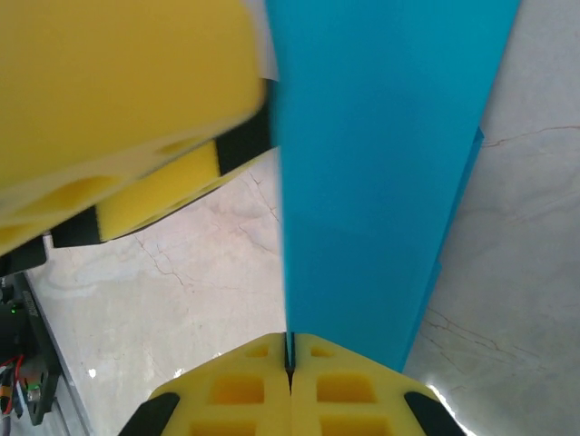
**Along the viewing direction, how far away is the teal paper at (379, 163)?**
About 10.6 centimetres.

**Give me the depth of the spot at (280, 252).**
About 14.8 centimetres.

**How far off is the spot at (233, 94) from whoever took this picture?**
About 4.5 centimetres.

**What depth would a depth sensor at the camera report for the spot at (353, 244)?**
About 10.9 centimetres.

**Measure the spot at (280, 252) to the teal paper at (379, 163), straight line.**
About 6.0 centimetres.

